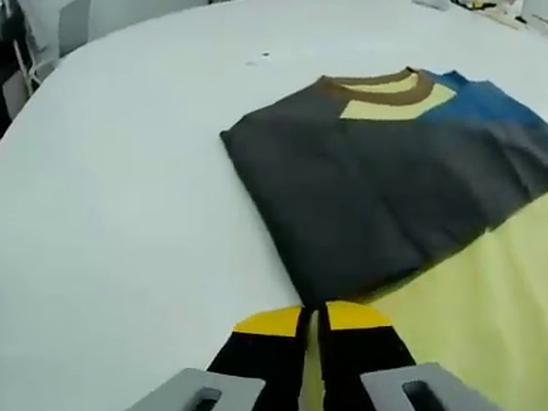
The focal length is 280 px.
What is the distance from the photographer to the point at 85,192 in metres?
0.19

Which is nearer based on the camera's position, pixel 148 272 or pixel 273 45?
pixel 148 272

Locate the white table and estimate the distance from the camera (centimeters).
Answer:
(114, 193), 18.7 centimeters

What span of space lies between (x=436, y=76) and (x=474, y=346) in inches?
11.87

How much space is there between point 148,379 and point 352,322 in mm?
103

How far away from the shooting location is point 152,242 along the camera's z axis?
15.8cm

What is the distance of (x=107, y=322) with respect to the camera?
12.6 centimetres

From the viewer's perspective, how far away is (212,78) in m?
0.29

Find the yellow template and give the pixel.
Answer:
(544,311)

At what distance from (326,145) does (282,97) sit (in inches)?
3.50

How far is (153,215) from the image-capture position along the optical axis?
6.72 inches

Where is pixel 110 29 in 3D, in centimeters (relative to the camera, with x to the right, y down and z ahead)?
(-142.9, -140.4, 166.7)

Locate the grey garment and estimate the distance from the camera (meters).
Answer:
(388, 180), 0.164 meters

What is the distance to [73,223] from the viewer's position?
17.1cm

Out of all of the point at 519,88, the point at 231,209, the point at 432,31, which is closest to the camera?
the point at 231,209

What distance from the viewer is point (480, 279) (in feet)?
0.39

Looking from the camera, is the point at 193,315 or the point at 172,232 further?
the point at 172,232

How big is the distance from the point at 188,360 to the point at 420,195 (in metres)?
0.16

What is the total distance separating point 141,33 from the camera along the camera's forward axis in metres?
0.53

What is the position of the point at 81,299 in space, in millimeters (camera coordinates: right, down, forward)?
(-120, 60, 134)
